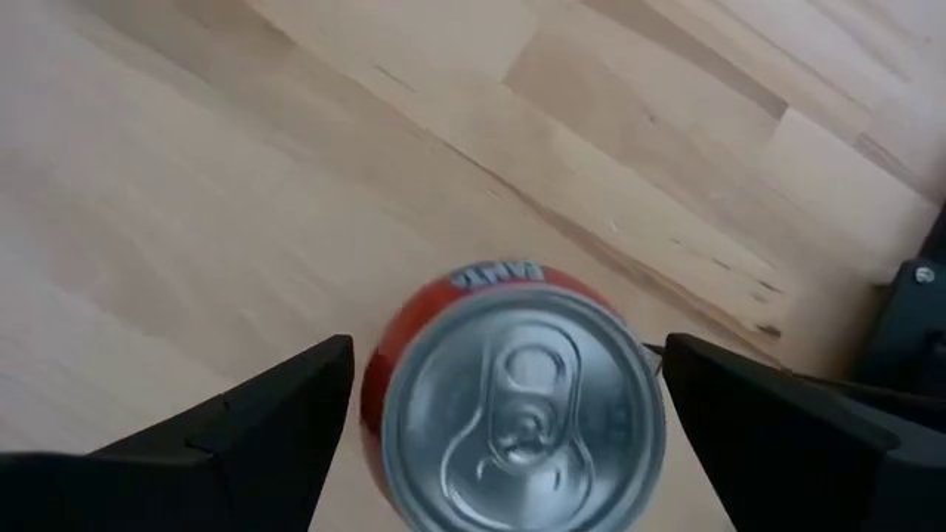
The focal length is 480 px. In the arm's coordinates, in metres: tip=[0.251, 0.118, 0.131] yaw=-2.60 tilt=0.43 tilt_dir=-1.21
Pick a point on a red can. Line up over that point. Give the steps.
Red can: at (510, 407)
Going straight down, the gripper lands at: (516, 350)
Gap right in the image ≈ -0.006 m
Gap up in the image ≈ -0.006 m
Image right, in the arm's axes = (cos(yaw), sin(yaw)) = (cos(-2.60), sin(-2.60)) = (-0.857, -0.516)
Image up, in the arm's axes = (-sin(yaw), cos(yaw)) = (0.516, -0.857)
Move = gap right · image right + gap up · image up = -0.006 · (-0.857, -0.516) + (-0.006) · (0.516, -0.857) = (0.002, 0.008) m
Goal = tip + move = (0.251, 0.118) + (0.002, 0.008) = (0.253, 0.126) m
Length of the move = √(0.002² + 0.008²) = 0.008 m
Already lined up (within 0.02 m)? 0.008 < 0.02, so yes
